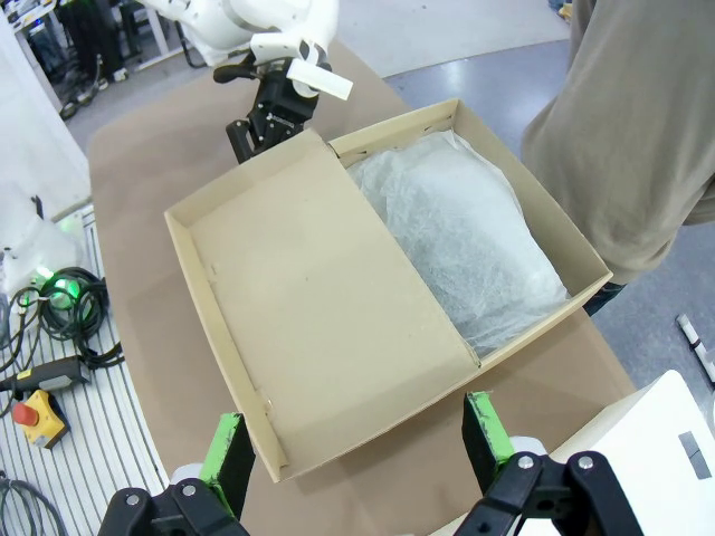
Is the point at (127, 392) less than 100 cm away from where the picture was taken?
Yes
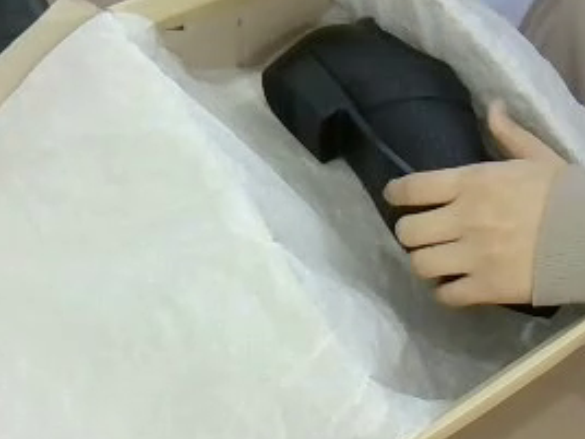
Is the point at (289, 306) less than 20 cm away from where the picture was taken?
No
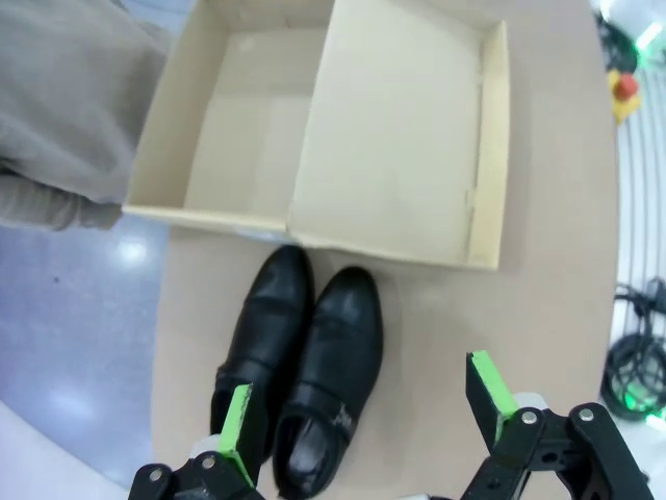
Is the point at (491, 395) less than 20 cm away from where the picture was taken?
Yes
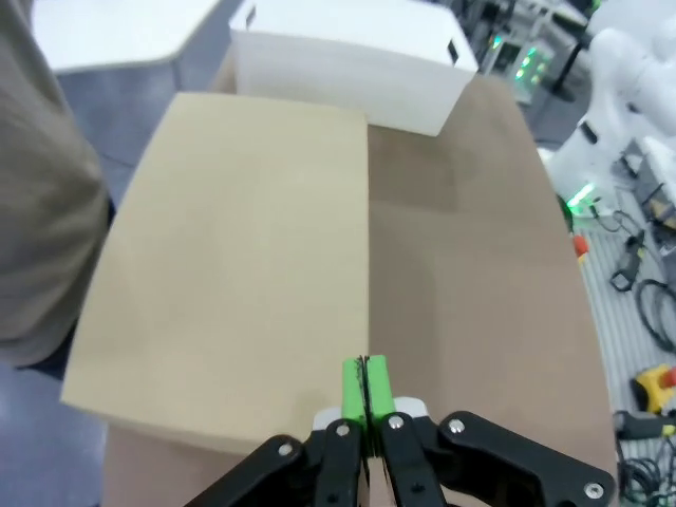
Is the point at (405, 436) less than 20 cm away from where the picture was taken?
Yes
